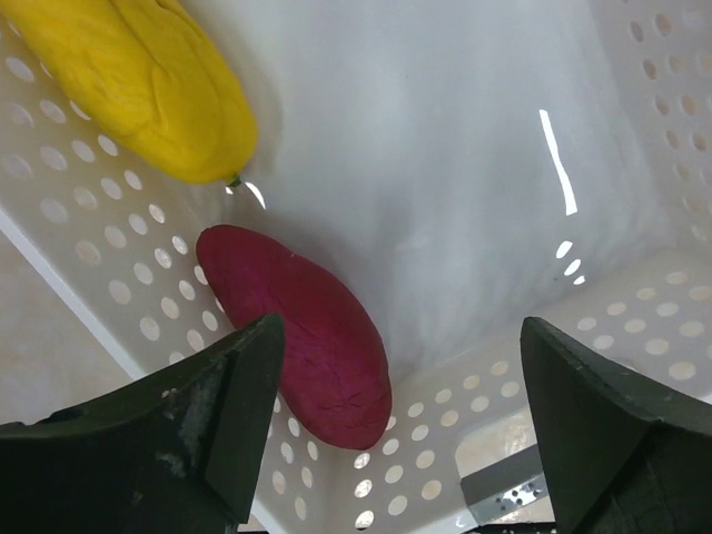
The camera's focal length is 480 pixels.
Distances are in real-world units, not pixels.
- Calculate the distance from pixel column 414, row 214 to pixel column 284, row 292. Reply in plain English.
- The distance of pixel column 414, row 214 from pixel column 284, row 292 is about 0.069 metres.
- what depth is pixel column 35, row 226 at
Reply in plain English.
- The z-distance from the camera to pixel column 35, row 226 is 0.142 metres.
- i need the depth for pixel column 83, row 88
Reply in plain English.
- Pixel column 83, row 88 has a depth from the camera of 0.160 metres.
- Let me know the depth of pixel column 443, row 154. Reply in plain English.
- Looking through the camera, pixel column 443, row 154 is about 0.208 metres away.
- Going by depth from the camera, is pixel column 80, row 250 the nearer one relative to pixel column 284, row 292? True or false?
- True.
